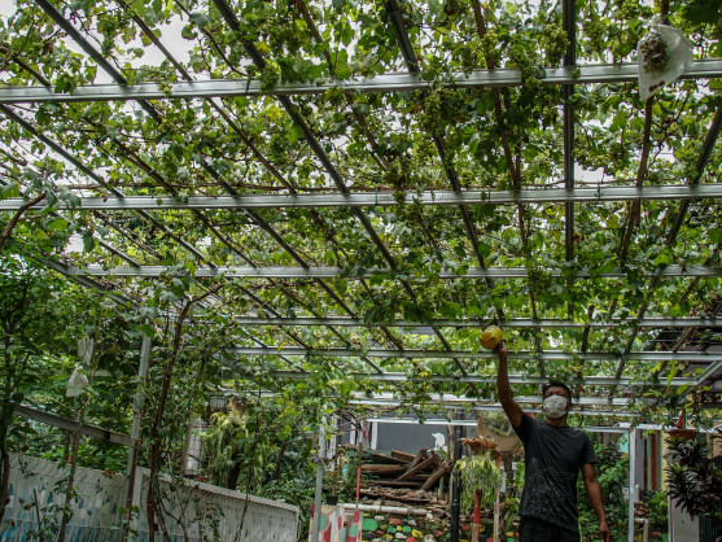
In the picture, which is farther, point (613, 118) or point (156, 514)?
point (156, 514)

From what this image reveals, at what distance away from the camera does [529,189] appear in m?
6.37

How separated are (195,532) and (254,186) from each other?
513 cm

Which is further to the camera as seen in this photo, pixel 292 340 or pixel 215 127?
pixel 292 340

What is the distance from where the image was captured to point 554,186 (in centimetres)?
640

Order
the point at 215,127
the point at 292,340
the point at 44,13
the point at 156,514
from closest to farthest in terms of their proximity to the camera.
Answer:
the point at 44,13 → the point at 215,127 → the point at 156,514 → the point at 292,340

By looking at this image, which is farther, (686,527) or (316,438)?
(316,438)

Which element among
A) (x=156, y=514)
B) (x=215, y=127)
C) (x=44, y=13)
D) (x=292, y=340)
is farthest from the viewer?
(x=292, y=340)

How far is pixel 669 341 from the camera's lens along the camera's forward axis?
11233 millimetres

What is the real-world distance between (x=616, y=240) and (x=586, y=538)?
1259 centimetres

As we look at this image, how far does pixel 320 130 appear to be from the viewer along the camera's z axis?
574 cm

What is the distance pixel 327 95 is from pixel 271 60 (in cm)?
38

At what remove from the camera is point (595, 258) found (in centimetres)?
719

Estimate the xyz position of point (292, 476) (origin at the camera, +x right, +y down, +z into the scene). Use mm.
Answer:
(-1257, 3756, 15826)

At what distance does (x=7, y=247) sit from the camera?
20.1 ft

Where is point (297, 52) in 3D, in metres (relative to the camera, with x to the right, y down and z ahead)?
(-0.35, -1.20, 4.73)

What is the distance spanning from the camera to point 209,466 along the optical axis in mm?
11284

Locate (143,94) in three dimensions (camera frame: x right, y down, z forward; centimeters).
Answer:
(-138, -112, 544)

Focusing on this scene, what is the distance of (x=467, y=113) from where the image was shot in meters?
5.15

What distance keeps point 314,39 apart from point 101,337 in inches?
161

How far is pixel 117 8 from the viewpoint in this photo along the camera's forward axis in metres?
4.86

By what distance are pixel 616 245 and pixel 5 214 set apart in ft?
16.9

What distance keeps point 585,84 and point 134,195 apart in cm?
386
